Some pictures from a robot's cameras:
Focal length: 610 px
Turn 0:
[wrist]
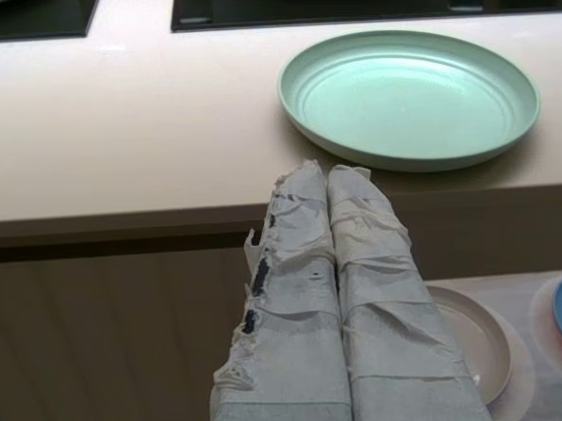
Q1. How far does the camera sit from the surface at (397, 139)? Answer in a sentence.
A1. It's 18.5 inches away.

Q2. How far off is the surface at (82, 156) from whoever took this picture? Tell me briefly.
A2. Roughly 18.2 inches from the viewpoint.

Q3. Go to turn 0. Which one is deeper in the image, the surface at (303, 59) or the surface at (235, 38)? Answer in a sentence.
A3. The surface at (235, 38) is deeper.

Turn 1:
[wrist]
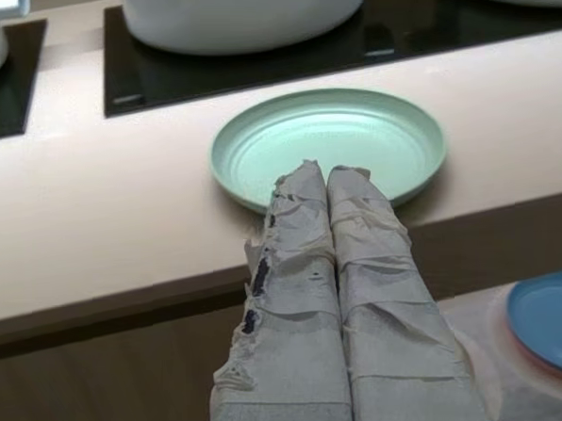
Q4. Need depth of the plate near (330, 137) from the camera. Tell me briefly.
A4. 22.7 inches from the camera.

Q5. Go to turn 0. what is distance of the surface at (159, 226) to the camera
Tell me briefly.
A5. Approximately 16.5 inches.

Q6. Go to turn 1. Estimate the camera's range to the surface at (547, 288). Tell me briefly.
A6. 36.9 inches, roughly.

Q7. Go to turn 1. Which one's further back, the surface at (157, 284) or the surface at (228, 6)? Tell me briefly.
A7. The surface at (228, 6), by depth.

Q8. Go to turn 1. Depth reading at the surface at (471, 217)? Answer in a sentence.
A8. It's 18.8 inches away.

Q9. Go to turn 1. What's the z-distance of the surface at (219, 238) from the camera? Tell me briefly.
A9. Depth: 18.8 inches.

